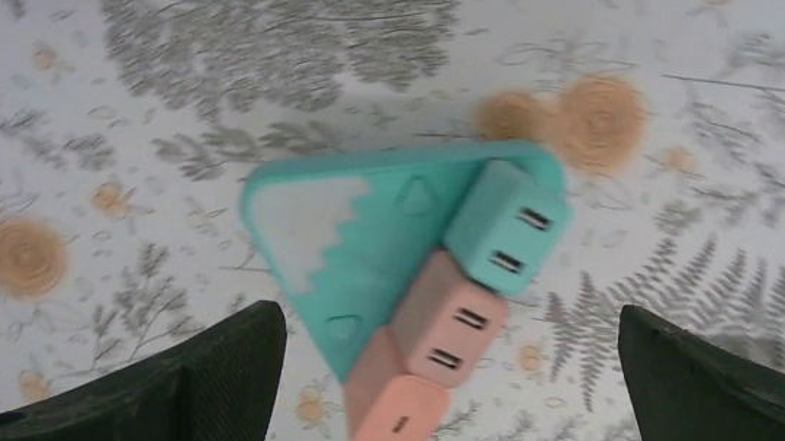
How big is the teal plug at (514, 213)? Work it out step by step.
True size ≈ 4.1 cm
Opposite edges: (474, 279), (536, 178)
Size in the image = √((536 − 474)² + (279 − 178)²) = 119 px
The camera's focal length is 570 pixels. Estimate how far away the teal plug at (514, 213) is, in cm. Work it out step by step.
Depth = focal length × true size ÷ size in the image = 570 × 4.1 ÷ 119 = 19.6 cm
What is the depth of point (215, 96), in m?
0.259
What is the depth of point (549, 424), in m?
0.305
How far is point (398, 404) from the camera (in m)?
0.213
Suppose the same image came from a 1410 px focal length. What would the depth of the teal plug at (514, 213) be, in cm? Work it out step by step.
Depth = focal length × true size ÷ size in the image = 1410 × 4.1 ÷ 119 = 48.6 cm
